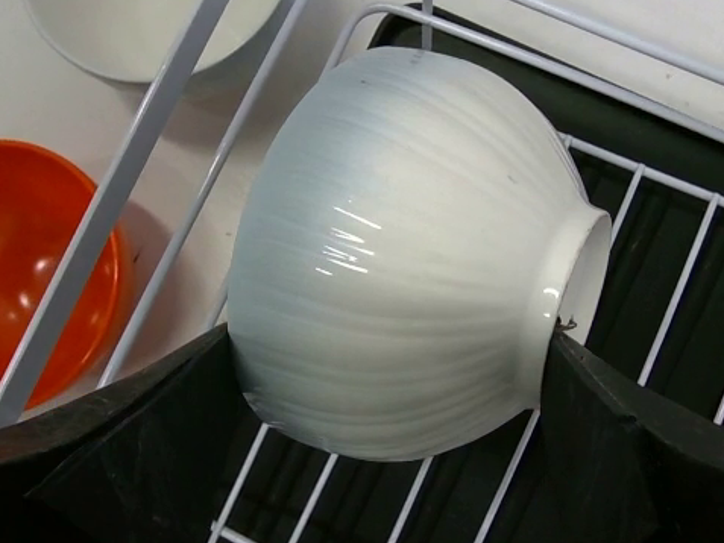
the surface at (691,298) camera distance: 22.4 cm
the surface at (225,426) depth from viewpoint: 13.7 cm
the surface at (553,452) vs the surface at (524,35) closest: The surface at (553,452)
